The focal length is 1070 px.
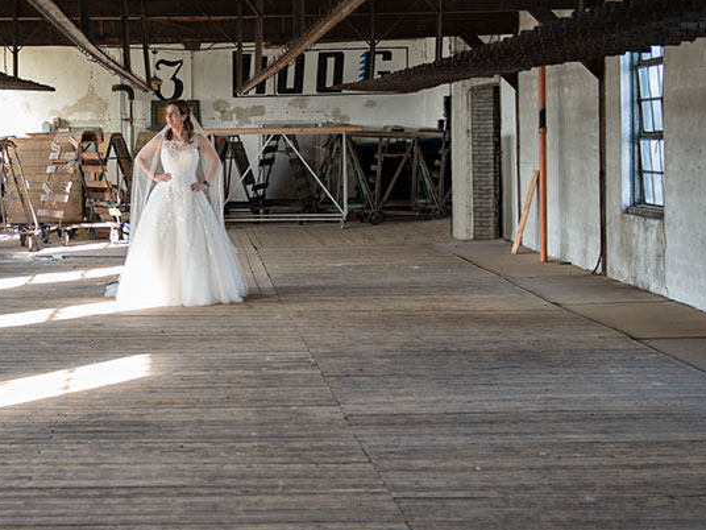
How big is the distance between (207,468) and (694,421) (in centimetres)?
259

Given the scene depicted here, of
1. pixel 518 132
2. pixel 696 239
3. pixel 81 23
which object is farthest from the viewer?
pixel 518 132

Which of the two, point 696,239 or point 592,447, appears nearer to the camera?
point 592,447

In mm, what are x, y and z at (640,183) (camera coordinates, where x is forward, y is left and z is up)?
(11271, -2855, 835)

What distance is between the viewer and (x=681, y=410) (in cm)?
607

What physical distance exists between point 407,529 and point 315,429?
143 cm

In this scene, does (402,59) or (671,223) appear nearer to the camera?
(671,223)

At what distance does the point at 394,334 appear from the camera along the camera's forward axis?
27.2 feet

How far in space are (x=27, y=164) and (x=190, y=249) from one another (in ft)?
23.7

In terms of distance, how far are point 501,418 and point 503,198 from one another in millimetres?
10119

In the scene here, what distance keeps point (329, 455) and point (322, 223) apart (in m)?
13.6

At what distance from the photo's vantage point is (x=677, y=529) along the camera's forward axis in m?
4.27

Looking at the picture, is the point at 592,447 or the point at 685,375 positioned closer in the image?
the point at 592,447

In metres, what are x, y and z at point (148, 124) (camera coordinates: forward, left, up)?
(20.57, 4.01, 2.75)

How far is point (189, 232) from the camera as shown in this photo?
9663 mm

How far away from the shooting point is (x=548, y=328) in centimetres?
857

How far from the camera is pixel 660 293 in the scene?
10.4m

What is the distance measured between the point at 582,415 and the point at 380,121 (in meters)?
15.5

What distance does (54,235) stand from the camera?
16.2 m

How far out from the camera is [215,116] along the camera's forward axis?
20.8 m

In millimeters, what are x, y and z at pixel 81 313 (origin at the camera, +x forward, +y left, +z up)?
(9072, 2347, -423)

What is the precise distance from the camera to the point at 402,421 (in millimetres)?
5741

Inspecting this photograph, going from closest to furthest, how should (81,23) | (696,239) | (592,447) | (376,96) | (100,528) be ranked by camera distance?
(100,528), (592,447), (81,23), (696,239), (376,96)
